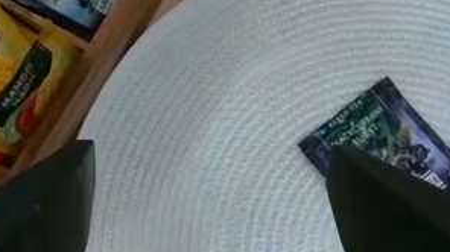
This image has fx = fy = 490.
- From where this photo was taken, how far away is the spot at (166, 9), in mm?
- Approx. 301 mm.
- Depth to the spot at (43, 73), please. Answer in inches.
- Approx. 9.5 in.
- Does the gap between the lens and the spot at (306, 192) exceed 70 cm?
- No.
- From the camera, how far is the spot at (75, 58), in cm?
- Approx. 24.8 cm.
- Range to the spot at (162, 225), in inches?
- Approx. 11.0 in.
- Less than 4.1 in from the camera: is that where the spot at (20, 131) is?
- No.
